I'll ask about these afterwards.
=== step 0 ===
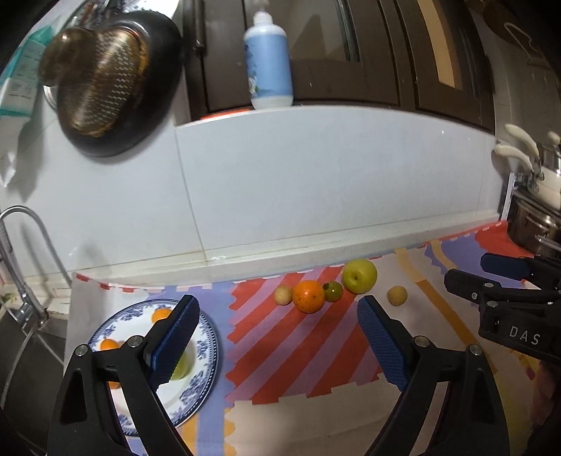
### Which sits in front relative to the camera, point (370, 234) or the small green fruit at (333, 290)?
small green fruit at (333, 290)

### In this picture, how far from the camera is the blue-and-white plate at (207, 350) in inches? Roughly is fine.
8

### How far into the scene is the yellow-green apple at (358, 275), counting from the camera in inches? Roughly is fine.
10

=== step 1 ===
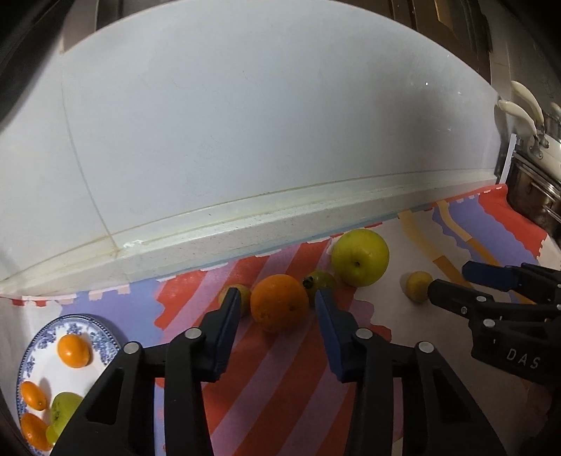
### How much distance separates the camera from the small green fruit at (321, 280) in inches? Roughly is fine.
6

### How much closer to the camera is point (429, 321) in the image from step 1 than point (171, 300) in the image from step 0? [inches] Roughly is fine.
6

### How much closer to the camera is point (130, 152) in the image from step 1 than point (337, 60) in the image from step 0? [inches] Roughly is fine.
5

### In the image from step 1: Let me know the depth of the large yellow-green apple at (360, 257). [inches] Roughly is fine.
6

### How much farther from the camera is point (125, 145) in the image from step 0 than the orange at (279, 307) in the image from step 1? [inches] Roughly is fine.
3

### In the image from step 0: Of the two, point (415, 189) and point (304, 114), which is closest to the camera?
point (304, 114)

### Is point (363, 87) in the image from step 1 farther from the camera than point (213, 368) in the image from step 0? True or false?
false

